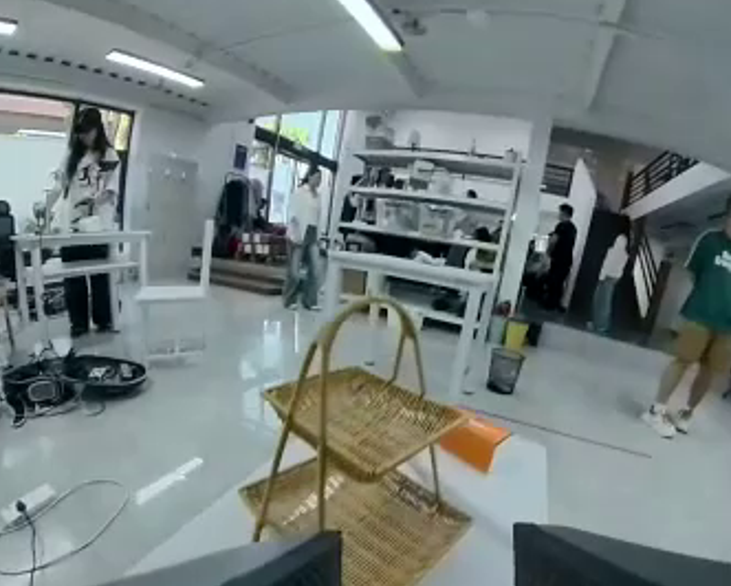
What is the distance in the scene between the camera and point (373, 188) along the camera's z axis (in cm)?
370.9

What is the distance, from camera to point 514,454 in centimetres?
59.6

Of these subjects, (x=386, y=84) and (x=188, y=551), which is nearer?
(x=188, y=551)

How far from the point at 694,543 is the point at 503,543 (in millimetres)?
1199

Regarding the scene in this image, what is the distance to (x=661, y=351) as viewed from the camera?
2.900 m

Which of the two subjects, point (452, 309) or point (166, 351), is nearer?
point (166, 351)

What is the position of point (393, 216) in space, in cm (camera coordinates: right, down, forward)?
(27.6, -80.5, 354.3)

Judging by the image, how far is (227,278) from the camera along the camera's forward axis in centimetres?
487.9

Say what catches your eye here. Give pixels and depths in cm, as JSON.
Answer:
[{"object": "basket", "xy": [366, 470], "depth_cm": 24.5}, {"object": "green shirt", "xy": [721, 311], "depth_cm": 141.7}]

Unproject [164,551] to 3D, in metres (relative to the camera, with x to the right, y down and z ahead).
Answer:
(-0.276, 0.308, 0.322)

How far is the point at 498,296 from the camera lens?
3593 millimetres

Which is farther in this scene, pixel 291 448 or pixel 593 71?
pixel 593 71

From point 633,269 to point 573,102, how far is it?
3.819 m

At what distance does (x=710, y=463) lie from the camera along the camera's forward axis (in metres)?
1.134

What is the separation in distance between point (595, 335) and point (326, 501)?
3864 millimetres

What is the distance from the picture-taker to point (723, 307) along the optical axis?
1409mm

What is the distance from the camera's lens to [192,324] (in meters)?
2.771

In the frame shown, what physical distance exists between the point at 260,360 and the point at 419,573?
2004 millimetres
